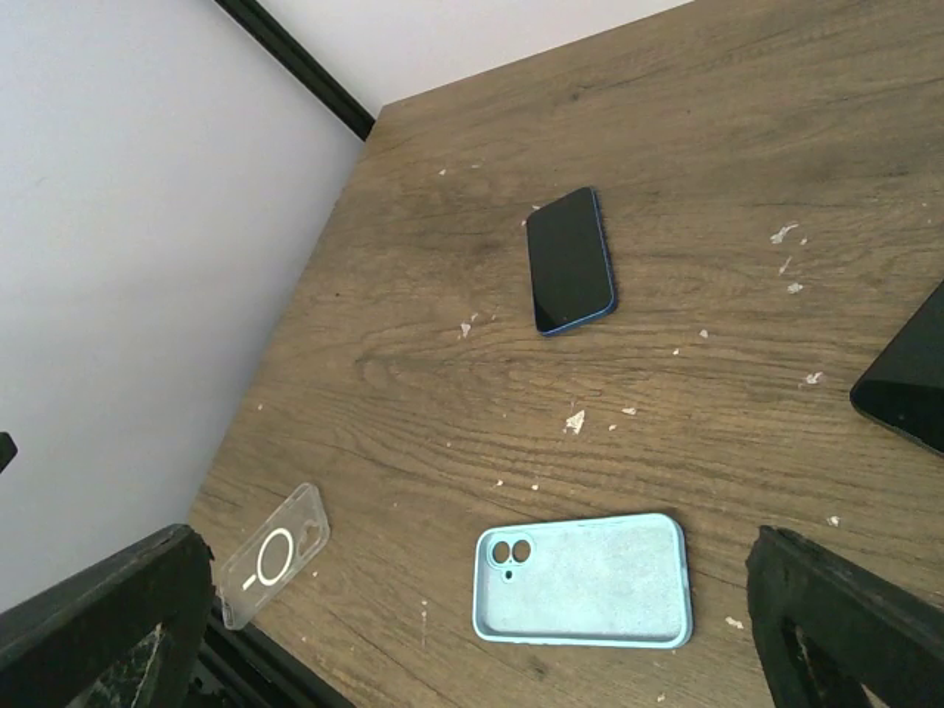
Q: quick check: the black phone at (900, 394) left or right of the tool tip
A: Right.
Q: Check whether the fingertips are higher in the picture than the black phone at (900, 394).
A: No.
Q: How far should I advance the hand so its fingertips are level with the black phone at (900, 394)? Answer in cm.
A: About 20.2 cm.
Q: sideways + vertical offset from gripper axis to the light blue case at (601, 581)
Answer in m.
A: Right: 0.080 m and down: 0.217 m.
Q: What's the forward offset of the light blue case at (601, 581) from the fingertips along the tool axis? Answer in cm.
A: About 20.1 cm.
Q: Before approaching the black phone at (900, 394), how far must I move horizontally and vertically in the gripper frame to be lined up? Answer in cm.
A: Right: 23.0 cm and down: 7.9 cm.
